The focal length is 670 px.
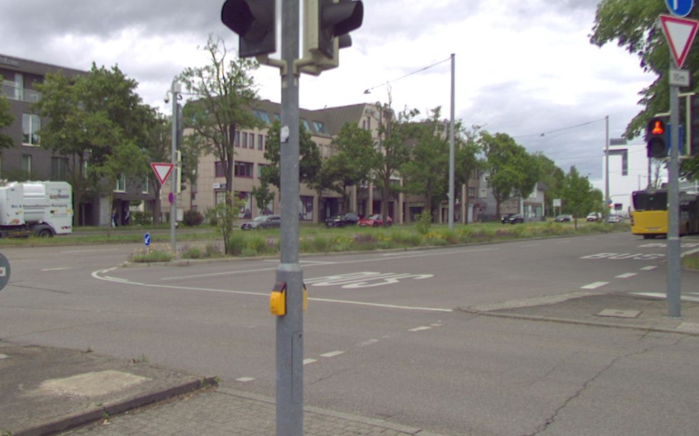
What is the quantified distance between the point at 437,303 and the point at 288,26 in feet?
24.4

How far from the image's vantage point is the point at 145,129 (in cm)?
4722

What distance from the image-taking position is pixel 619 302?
10.5 metres

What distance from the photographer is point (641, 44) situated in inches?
770

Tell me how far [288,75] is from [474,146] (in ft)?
233

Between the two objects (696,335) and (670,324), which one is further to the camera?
(670,324)

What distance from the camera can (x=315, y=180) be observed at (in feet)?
262

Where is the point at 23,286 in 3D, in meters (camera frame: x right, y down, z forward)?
(-6.33, 1.30, 12.40)

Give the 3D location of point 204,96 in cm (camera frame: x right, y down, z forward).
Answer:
(-943, -763, 4277)

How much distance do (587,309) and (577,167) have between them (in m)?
56.5

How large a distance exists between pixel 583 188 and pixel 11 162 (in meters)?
48.6

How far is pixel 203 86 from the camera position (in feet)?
138

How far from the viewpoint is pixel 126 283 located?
520 inches

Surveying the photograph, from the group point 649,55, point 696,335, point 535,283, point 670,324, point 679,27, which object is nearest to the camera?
point 696,335

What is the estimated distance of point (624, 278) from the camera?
14.3m

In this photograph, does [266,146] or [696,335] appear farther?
[266,146]

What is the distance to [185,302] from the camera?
10.3 m

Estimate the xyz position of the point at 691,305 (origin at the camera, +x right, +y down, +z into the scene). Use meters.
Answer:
(4.74, 1.20, 10.28)

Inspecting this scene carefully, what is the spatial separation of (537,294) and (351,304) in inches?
123

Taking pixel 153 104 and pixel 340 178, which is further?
pixel 340 178

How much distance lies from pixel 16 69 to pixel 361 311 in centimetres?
5487

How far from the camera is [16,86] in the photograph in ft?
177

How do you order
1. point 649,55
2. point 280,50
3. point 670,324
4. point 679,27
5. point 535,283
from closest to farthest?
point 280,50 → point 670,324 → point 679,27 → point 535,283 → point 649,55
